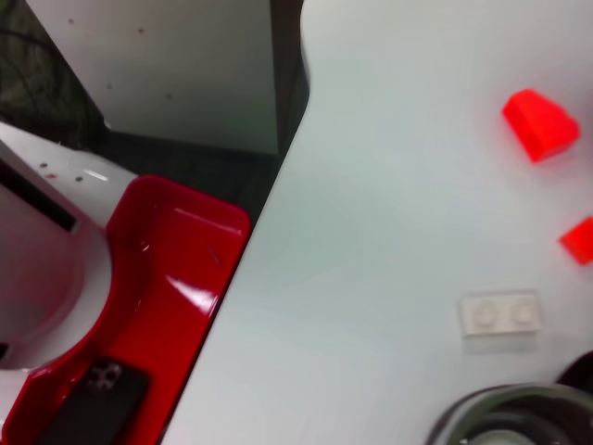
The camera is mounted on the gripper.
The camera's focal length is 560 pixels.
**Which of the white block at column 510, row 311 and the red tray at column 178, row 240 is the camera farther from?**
the red tray

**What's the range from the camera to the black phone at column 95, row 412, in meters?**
0.686 meters

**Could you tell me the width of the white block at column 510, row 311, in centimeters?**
1.8 centimeters

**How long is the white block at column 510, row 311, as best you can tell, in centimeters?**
3.5 centimeters

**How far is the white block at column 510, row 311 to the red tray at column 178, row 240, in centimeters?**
60.7 centimeters

